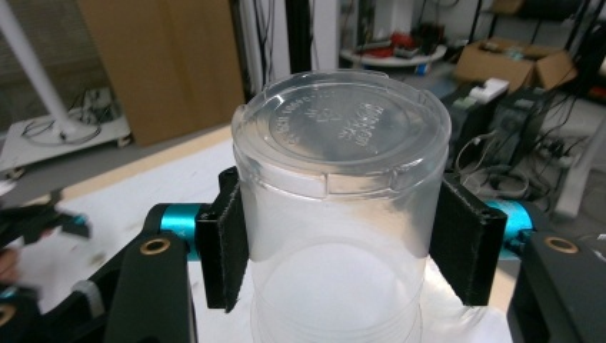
> As seen in the photo, which lies farther from the camera: the top cup @ <342, 207> or the surface at <243, 92>?
surface at <243, 92>
> As seen in the photo, which lies farther from the camera: the surface at <287, 23> or the surface at <428, 73>?
surface at <428, 73>
> As seen in the photo, which lies farther from the camera: the surface at <452, 260> or the surface at <242, 16>?
surface at <242, 16>
> As seen in the photo, which lies farther from the camera: the surface at <403, 22> or the surface at <169, 90>?
surface at <403, 22>
> Give an estimate of the distance between the top cup @ <342, 207> and the surface at <243, 92>. Give it in m.
2.11
